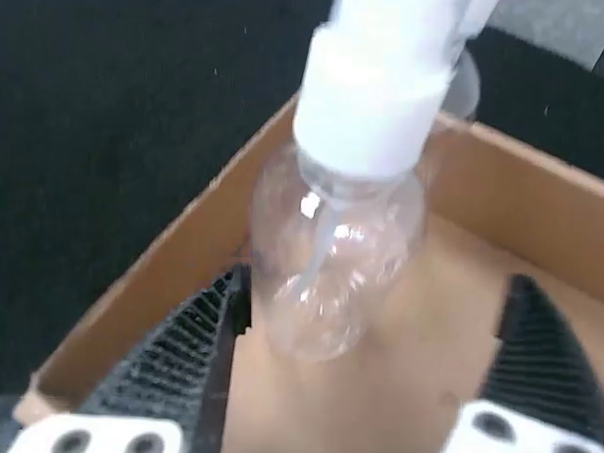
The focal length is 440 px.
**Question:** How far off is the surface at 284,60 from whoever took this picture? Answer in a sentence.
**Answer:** Measured from the camera, the surface at 284,60 is 24.6cm away.

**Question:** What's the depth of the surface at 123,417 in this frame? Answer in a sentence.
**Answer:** The distance between the lens and the surface at 123,417 is 7.9cm.

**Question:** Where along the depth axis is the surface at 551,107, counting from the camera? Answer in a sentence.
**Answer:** Seen from the camera, the surface at 551,107 lies at a depth of 23.0cm.

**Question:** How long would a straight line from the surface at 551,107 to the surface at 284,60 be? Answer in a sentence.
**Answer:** Measured in 3D, the distance from the surface at 551,107 to the surface at 284,60 is 14.2cm.

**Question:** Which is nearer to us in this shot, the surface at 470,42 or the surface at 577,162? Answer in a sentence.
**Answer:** In this photo, of the surface at 470,42 and the surface at 577,162, the one closer to the camera is the surface at 577,162.

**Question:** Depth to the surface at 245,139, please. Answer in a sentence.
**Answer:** Judging by eye, the surface at 245,139 is 22.1cm from the camera.

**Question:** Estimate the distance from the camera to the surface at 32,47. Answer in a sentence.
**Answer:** Looking through the camera, the surface at 32,47 is about 24.8cm away.

